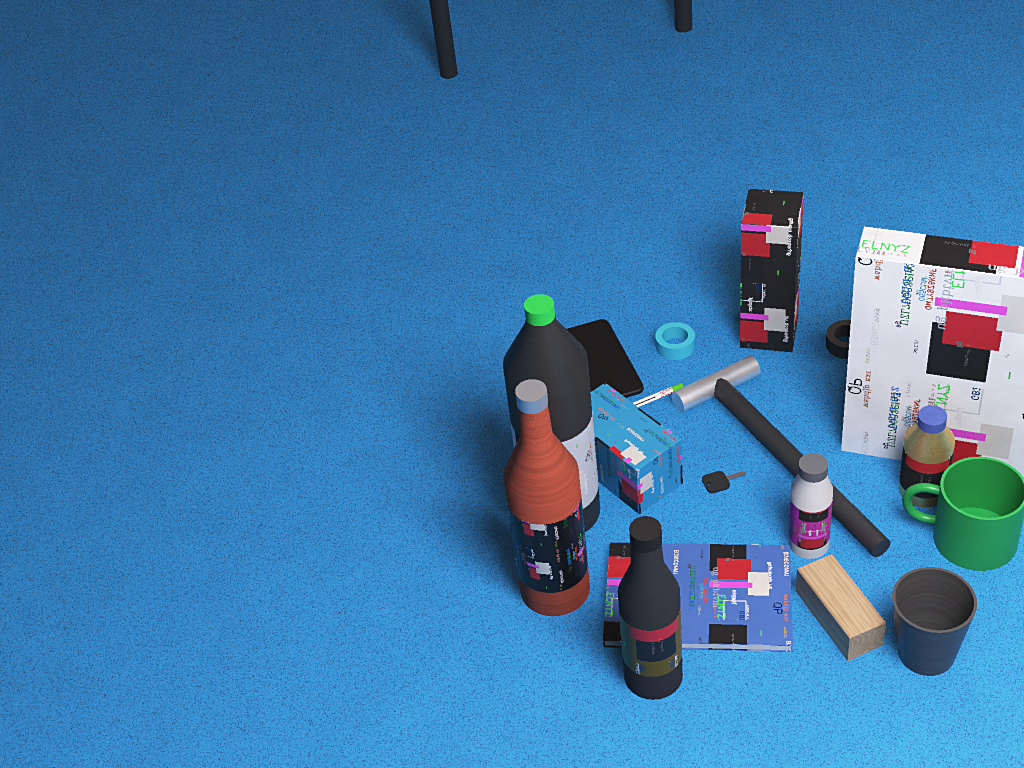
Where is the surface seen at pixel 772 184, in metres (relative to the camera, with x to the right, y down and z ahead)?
(0.361, -0.276, 2.159)

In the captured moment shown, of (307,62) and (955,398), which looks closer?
(955,398)

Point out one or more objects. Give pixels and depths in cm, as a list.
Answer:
- mug [979, 497]: 169.5 cm
- bottle [811, 508]: 162.7 cm

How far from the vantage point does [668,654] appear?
1.527 m

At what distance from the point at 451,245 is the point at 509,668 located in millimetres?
709

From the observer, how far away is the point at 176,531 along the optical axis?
5.905 ft

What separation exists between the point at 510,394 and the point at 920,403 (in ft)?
1.500

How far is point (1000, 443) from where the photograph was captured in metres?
1.704

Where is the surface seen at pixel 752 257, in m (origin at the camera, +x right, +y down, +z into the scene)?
(0.282, -0.148, 1.825)

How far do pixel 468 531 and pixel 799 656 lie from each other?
0.396m

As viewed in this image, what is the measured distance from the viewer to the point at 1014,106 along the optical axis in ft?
7.332

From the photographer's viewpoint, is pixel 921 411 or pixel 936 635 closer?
pixel 936 635

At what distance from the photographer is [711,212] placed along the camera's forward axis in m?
2.127

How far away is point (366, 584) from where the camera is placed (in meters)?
1.717

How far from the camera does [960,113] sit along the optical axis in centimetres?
223.5

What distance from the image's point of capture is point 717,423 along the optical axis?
6.041 feet

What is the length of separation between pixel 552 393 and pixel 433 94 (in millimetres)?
953

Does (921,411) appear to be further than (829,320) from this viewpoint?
No
